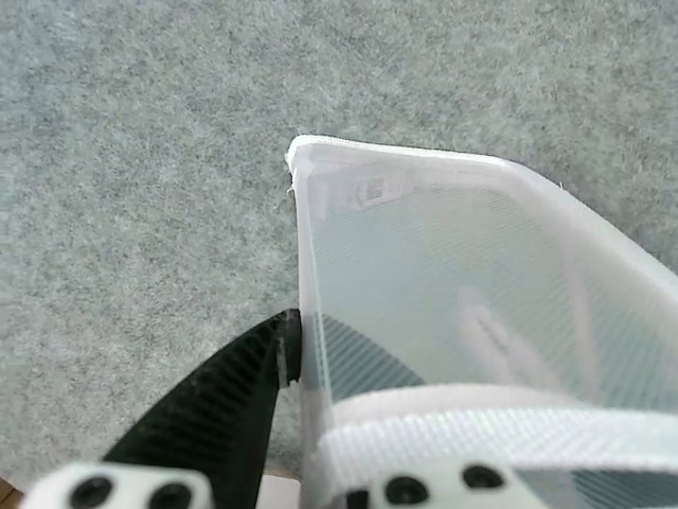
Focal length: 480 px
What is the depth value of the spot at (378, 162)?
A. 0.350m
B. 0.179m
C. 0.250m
C.
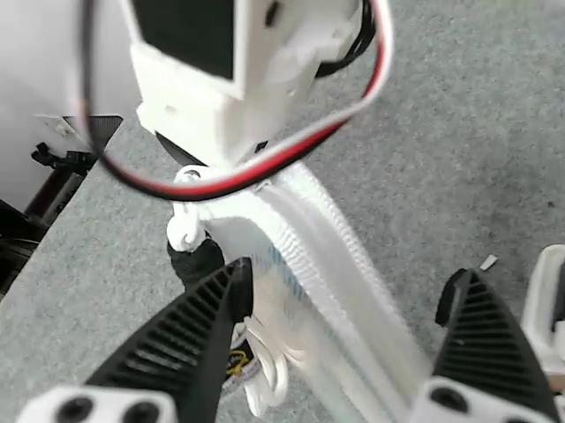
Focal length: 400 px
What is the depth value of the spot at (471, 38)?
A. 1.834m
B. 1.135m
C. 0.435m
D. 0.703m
C.
